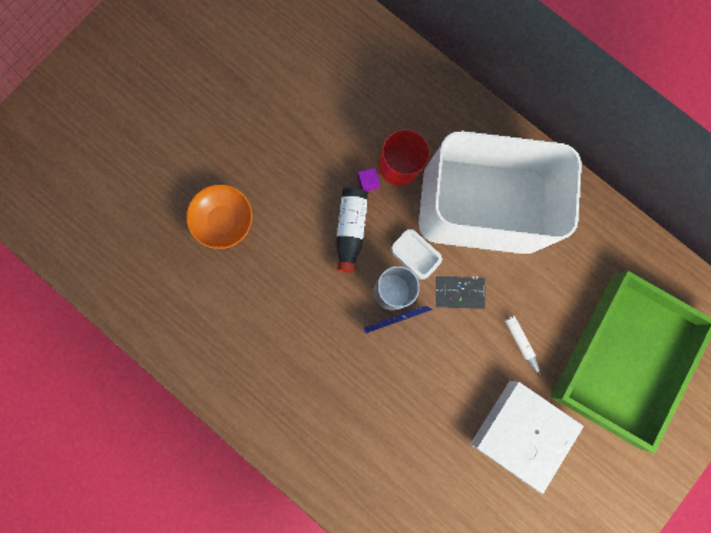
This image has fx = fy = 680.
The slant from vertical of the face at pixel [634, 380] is 90°.
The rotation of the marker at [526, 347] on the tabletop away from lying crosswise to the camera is 63°.
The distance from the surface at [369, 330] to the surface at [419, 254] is 6.4 inches.
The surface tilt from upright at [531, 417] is 90°.
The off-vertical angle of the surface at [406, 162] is 90°.
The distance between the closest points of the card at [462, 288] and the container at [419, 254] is 0.4 inches.
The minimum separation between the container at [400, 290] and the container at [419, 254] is 0.6 inches.
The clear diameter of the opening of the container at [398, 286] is 2.5 inches.
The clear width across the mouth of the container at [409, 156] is 3.0 inches.
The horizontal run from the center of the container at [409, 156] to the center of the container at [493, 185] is 6.5 inches.
